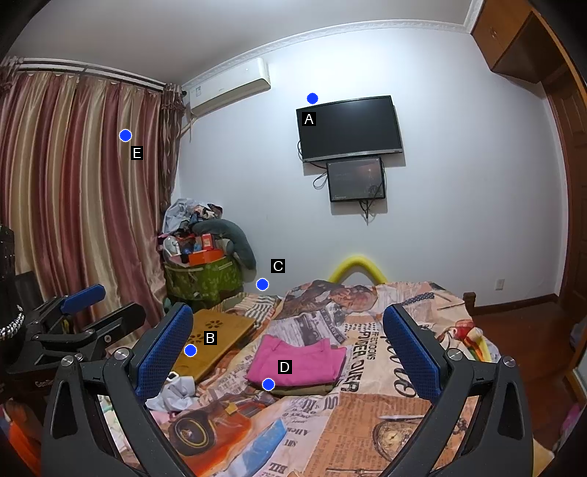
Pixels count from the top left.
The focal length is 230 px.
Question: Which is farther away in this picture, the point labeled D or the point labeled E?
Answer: point labeled E

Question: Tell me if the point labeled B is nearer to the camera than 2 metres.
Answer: Yep.

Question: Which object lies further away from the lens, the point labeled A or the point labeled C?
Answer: point labeled C

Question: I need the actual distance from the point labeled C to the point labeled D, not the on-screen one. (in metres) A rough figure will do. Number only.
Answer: 1.5

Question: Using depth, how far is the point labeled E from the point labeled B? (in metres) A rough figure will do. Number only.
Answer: 1.9

